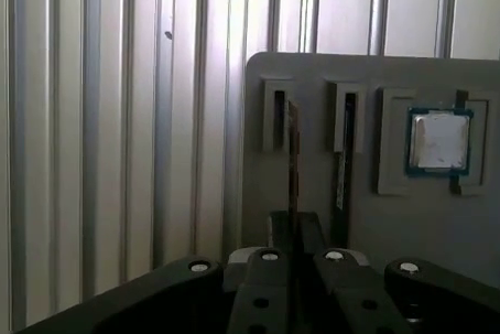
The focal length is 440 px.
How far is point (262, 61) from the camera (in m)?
0.23
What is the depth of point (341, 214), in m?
0.24
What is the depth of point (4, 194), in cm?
24.0
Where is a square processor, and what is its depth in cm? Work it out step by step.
Location: (437, 131)
Endpoints: (437, 175), (440, 109)
Apparent span = sqrt((440 - 437)^2 + (175 - 109)^2) = 66 px
Physical span ≈ 3.7 cm
Depth = focal length * physical span / apparent span = 440 * 3.7 / 66 = 24.7 cm
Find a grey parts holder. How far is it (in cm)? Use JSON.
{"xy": [462, 223], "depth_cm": 25.0}
